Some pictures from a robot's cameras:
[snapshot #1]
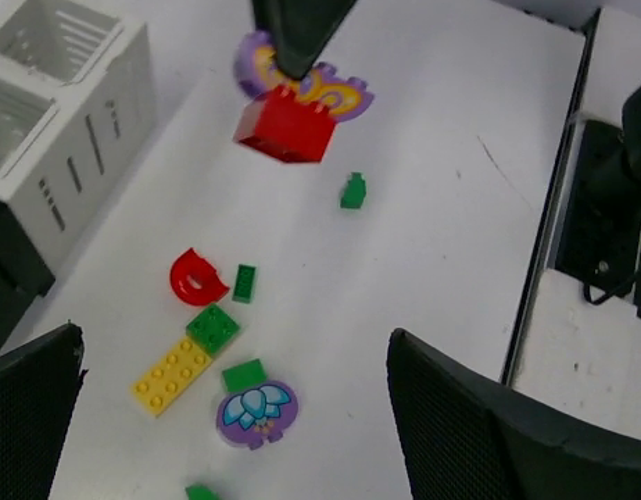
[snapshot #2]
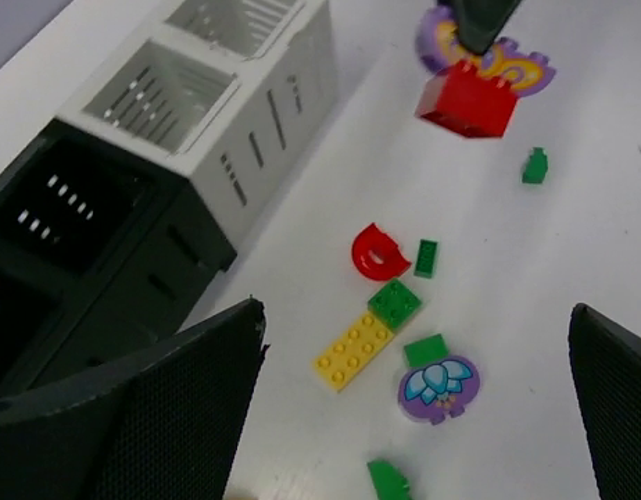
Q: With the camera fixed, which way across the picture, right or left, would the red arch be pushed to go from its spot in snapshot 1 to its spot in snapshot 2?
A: right
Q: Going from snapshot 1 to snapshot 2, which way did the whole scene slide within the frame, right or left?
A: right
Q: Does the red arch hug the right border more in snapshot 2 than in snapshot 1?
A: yes
